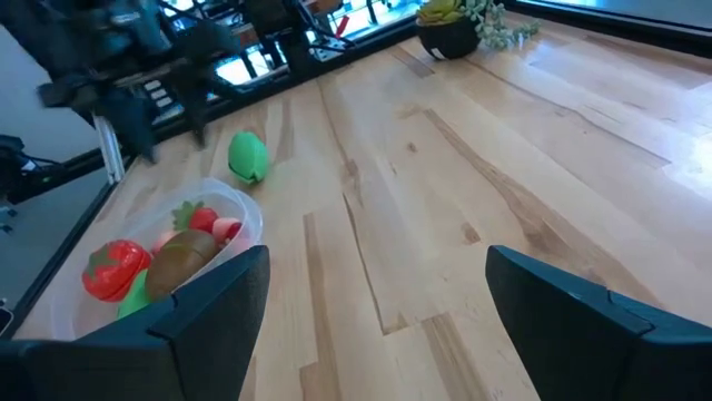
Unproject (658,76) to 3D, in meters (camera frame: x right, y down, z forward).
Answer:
(0.283, -0.116, 0.334)

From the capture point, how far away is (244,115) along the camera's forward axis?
0.648 meters

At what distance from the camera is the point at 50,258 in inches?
18.24

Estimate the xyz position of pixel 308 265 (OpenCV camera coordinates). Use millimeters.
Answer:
(-37, 53, 296)

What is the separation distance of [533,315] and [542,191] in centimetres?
21.4

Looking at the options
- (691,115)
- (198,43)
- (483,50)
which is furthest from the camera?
(483,50)

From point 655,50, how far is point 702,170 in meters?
0.201

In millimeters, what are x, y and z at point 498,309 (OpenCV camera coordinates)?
(41, 30, 102)

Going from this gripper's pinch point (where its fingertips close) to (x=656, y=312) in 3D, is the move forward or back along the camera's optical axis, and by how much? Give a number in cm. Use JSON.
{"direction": "back", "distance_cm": 4.2}

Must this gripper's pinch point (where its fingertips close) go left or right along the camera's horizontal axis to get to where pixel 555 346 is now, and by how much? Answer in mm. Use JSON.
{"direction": "right", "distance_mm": 34}

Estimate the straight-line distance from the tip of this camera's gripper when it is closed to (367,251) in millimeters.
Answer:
178

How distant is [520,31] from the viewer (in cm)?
51.2

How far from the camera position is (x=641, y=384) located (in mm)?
60

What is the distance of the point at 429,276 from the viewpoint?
248 mm

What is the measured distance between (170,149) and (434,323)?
58.7cm

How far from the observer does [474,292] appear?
228 millimetres

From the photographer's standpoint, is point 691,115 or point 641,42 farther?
point 641,42

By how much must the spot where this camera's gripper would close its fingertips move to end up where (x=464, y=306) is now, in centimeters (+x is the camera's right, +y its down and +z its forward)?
(5.7, 4.7, 11.3)

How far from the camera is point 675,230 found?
215mm

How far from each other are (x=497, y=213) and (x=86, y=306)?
388 millimetres

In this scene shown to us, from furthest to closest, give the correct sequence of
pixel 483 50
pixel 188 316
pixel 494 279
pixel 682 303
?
pixel 483 50 > pixel 682 303 > pixel 494 279 > pixel 188 316

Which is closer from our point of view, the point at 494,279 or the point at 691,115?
the point at 494,279

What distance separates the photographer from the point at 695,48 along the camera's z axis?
346mm

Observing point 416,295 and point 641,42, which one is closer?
point 416,295

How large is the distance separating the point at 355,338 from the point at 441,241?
9.4cm

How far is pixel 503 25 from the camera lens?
51.3 cm

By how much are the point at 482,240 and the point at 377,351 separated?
106 mm
